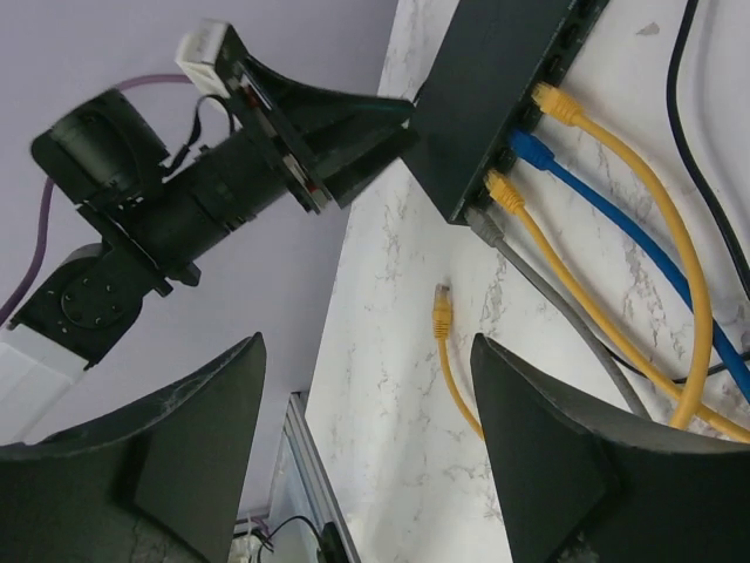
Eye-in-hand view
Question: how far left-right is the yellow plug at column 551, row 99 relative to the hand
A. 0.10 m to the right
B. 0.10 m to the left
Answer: A. 0.10 m to the right

